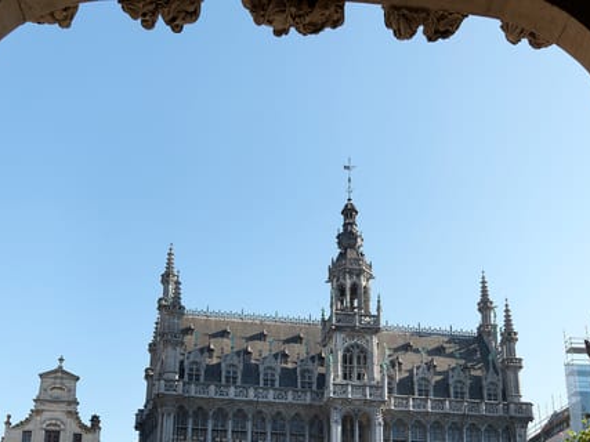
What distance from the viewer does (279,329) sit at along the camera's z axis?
59746 millimetres

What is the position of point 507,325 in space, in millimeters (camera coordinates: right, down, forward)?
(13231, 6487, 58943)

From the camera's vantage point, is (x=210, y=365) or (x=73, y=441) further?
(x=210, y=365)

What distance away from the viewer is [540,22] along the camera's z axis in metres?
6.20

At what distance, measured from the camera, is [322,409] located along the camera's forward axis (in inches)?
2089

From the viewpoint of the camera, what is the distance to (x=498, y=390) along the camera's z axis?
57.1 meters

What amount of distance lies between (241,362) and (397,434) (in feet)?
32.3

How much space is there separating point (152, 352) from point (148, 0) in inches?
2065

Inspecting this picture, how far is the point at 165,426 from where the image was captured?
50746mm

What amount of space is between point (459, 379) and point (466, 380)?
42 centimetres

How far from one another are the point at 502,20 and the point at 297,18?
4.62 feet

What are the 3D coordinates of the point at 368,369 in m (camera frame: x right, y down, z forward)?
(4.15, 8.41, 53.65)

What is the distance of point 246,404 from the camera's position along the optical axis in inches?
2064

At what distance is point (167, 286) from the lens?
56.6m

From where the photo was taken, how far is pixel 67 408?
46756 millimetres

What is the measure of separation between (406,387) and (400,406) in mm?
3148

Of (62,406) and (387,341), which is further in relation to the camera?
(387,341)

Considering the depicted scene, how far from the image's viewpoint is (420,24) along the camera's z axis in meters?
6.27

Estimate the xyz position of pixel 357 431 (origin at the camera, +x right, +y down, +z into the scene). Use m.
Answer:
(3.40, 11.54, 51.86)

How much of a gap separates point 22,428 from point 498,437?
87.1 feet
